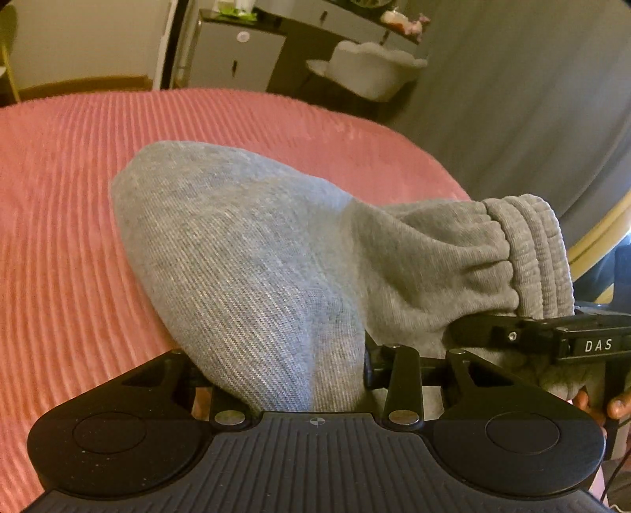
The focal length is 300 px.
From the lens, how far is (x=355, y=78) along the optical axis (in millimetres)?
1159

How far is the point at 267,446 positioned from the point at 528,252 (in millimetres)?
182

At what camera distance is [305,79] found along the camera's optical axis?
131.6 centimetres

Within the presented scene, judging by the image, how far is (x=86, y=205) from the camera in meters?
0.231

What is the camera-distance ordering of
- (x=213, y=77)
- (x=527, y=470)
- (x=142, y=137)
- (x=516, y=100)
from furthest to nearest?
(x=213, y=77) > (x=516, y=100) > (x=142, y=137) > (x=527, y=470)

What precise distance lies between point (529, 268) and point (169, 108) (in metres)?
0.477

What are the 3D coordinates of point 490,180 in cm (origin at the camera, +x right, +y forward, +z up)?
(76.3, 109.6, 35.0)

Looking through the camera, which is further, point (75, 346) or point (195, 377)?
point (75, 346)

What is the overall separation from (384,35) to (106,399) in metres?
1.691

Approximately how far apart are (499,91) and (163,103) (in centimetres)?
130.5

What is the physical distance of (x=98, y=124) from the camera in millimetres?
288

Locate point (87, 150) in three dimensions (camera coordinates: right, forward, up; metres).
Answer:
(-0.281, 0.262, 0.136)

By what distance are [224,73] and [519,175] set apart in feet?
4.521

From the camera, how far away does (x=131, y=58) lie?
1081 millimetres

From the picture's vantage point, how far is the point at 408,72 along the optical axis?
1117mm

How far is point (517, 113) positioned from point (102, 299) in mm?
1406

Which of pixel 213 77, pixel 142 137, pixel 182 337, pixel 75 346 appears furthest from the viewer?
pixel 213 77

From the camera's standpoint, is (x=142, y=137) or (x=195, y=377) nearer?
(x=195, y=377)

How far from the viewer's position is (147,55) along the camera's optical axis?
111.4cm

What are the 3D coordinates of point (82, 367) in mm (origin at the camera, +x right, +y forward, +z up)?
(-176, 159, -81)

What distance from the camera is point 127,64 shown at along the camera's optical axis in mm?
1095

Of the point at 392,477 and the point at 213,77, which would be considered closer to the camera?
the point at 392,477

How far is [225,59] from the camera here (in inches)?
41.89
